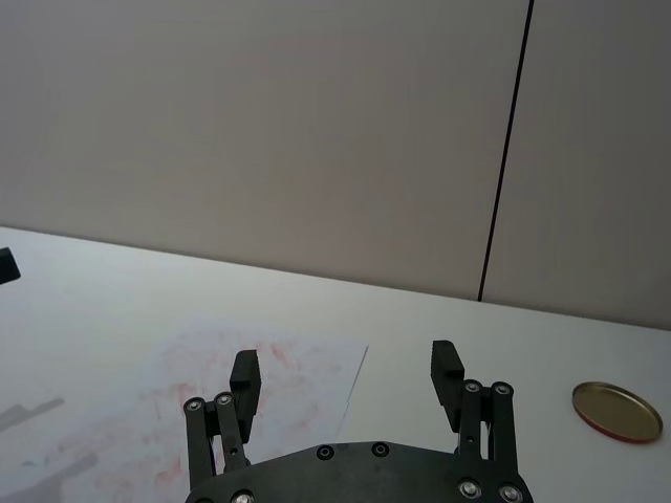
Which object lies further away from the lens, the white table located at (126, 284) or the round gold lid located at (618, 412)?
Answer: The white table.
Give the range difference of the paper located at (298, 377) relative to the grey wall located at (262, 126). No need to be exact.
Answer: Roughly -0.13 m.
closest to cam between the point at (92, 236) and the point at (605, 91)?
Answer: The point at (605, 91).
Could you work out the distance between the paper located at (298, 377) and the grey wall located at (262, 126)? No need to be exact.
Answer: Roughly 0.31 m.
